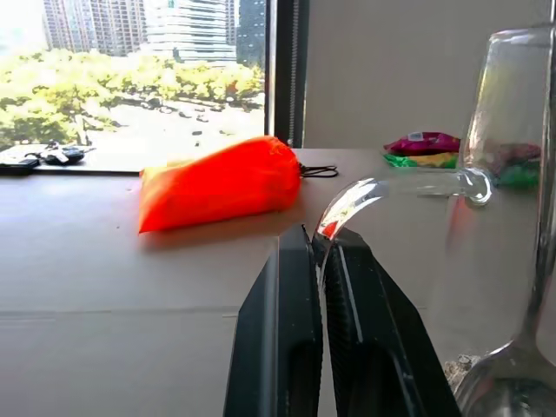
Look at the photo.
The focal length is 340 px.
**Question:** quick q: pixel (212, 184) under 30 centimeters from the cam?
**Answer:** Nope.

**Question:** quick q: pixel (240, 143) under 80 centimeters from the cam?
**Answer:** Yep.

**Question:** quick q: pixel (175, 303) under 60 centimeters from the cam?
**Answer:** Yep.

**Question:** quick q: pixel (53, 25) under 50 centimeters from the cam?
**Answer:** Nope.

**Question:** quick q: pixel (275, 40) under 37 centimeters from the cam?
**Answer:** Nope.

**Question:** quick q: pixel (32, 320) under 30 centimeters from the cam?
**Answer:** Yep.

